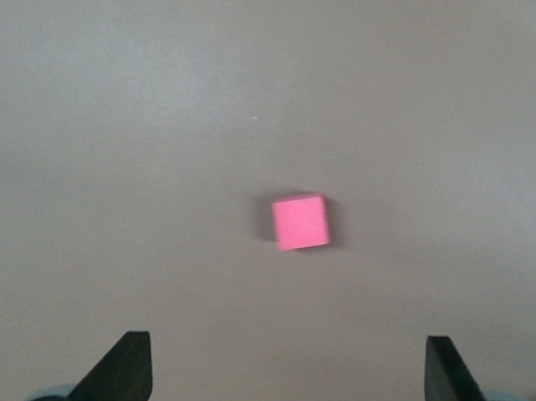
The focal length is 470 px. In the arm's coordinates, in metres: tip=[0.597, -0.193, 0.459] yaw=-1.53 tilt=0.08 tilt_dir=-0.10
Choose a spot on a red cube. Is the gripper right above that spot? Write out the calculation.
Red cube: pixel (299, 222)
Spot straight below the gripper: (307, 234)
Offset right in the image: about -0.009 m
Offset up in the image: about 0.015 m
Image right, in the arm's axes = (cos(yaw), sin(yaw)) = (cos(-1.53), sin(-1.53)) = (0.041, -0.999)
Image up, in the arm's axes = (-sin(yaw), cos(yaw)) = (0.999, 0.041)
Move = offset right * image right + offset up * image up = -0.009 * (0.041, -0.999) + 0.015 * (0.999, 0.041) = (0.015, 0.010) m
New position = tip + move = (0.597, -0.193) + (0.015, 0.010) = (0.612, -0.183) m
Length of the move = sqrt(0.015^2 + 0.010^2) = 0.018 m
Lined up (within 0.02 m)? 0.018 < 0.02, so yes
